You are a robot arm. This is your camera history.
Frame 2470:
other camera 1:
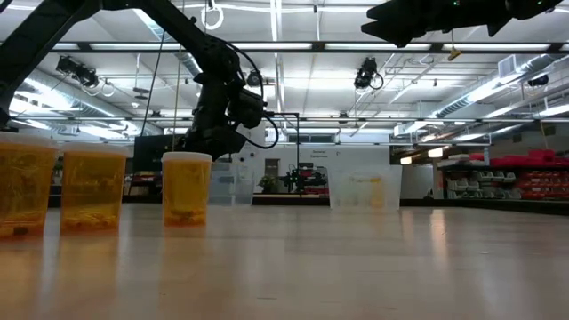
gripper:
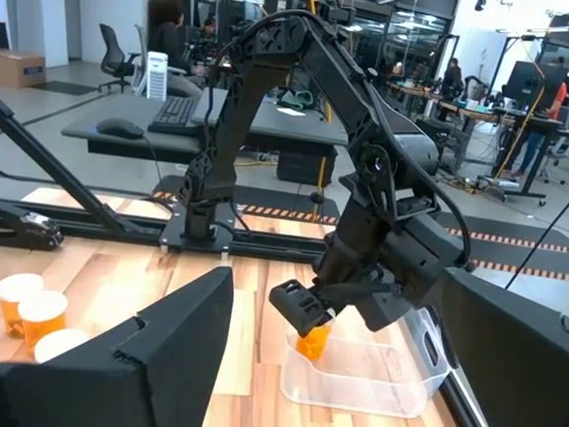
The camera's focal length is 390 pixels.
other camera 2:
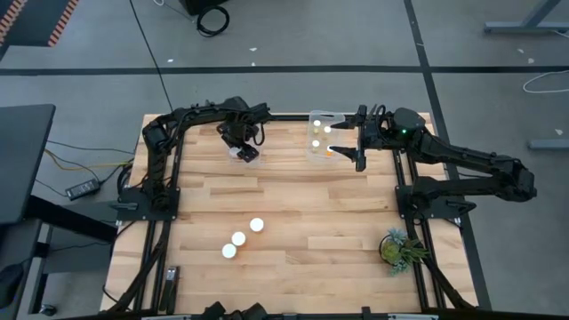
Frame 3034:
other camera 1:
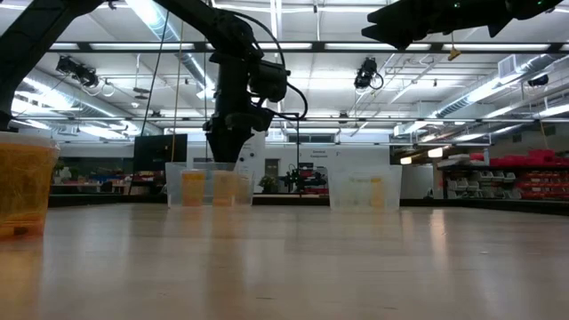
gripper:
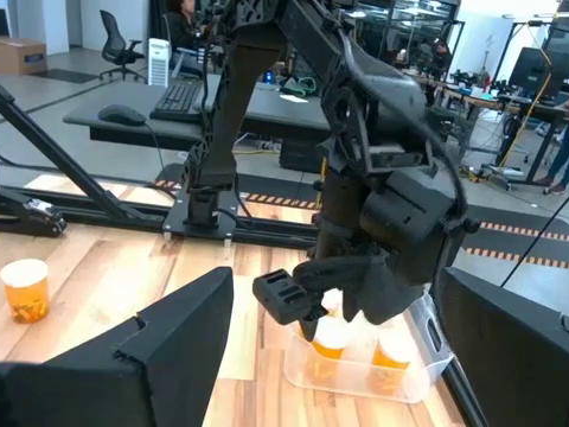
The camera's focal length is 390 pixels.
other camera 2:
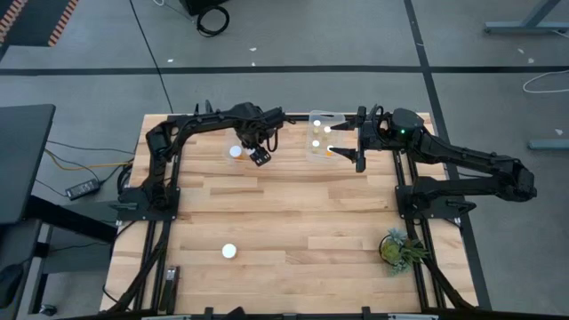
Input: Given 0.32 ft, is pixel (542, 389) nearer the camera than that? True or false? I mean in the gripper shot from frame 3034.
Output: true
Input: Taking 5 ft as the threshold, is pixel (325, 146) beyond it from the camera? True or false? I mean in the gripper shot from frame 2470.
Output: false
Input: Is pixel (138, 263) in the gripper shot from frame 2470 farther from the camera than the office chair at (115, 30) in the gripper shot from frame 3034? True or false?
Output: false
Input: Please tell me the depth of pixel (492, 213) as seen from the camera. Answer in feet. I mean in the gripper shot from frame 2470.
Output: 12.0 ft
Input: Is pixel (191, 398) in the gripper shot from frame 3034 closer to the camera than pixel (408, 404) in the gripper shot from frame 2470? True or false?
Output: true
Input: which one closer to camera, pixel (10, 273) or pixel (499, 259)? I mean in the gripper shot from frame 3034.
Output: pixel (10, 273)
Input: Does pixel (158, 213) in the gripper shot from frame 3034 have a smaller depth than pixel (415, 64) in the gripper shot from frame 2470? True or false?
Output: true
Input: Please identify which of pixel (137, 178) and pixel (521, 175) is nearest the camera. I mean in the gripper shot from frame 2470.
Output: pixel (137, 178)
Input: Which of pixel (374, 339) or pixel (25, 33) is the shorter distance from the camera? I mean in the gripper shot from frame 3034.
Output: pixel (374, 339)
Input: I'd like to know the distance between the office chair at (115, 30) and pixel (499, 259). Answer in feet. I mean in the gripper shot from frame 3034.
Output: 17.7 ft
